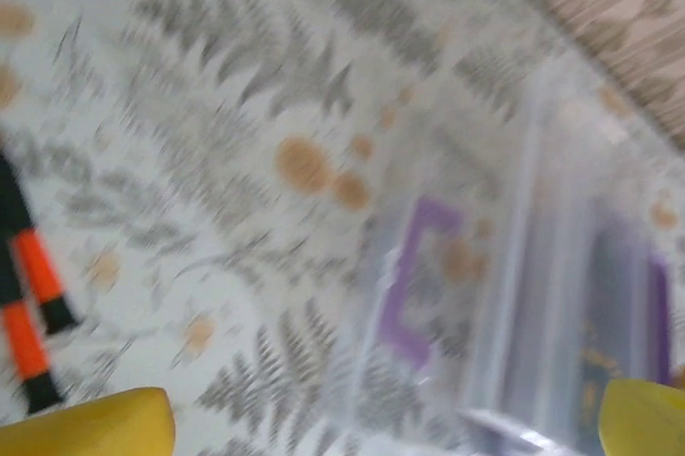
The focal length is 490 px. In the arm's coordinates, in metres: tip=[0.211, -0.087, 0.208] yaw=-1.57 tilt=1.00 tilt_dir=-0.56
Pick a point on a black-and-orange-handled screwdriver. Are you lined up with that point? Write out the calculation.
Black-and-orange-handled screwdriver: at (13, 212)
Where the gripper would land, going straight down: (132, 407)
Gap right in the picture ≈ -0.065 m
Gap up in the picture ≈ 0.083 m
Picture right, in the arm's axes = (cos(yaw), sin(yaw)) = (cos(-1.57), sin(-1.57)) = (0.001, -1.000)
Picture up, in the arm's axes = (-sin(yaw), cos(yaw)) = (1.000, 0.001)
Move = gap right × picture right + gap up × picture up = -0.065 × (0.001, -1.000) + 0.083 × (1.000, 0.001) = (0.083, 0.065) m
New position = tip + move = (0.211, -0.087) + (0.083, 0.065) = (0.294, -0.022) m
Length of the move = √(0.083² + 0.065²) = 0.105 m
Lined up (within 0.02 m)? 0.105 ≥ 0.02, so no
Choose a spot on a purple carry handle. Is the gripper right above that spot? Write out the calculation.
Purple carry handle: at (437, 216)
Where the gripper would land, going straight down: (132, 407)
Gap right in the picture ≈ 0.211 m
Gap up in the picture ≈ 0.145 m
Picture right, in the arm's axes = (cos(yaw), sin(yaw)) = (cos(-1.57), sin(-1.57)) = (0.001, -1.000)
Picture up, in the arm's axes = (-sin(yaw), cos(yaw)) = (1.000, 0.001)
Move = gap right × picture right + gap up × picture up = 0.211 × (0.001, -1.000) + 0.145 × (1.000, 0.001) = (0.145, -0.211) m
New position = tip + move = (0.211, -0.087) + (0.145, -0.211) = (0.356, -0.298) m
Length of the move = √(0.145² + (-0.211)²) = 0.256 m
Lined up (within 0.02 m)? 0.256 ≥ 0.02, so no
